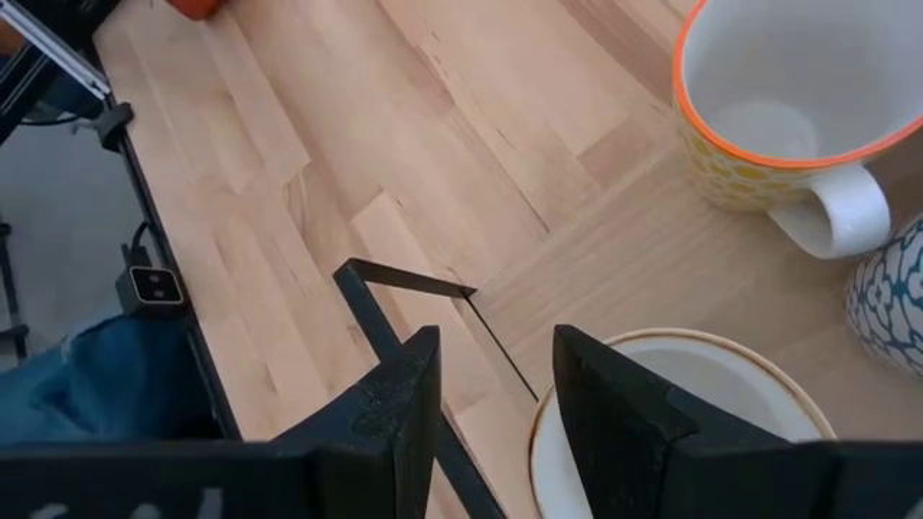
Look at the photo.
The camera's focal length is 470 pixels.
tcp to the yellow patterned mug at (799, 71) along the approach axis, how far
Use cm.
14 cm
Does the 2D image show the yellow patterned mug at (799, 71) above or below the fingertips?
above
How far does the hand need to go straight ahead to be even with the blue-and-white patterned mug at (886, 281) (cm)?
6 cm
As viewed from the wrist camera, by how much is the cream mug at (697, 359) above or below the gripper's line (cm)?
down by 3 cm
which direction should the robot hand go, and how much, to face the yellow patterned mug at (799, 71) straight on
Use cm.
right by 15 cm, up by 6 cm
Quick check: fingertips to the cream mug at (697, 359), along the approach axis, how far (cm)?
4 cm
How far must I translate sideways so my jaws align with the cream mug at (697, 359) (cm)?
right by 7 cm
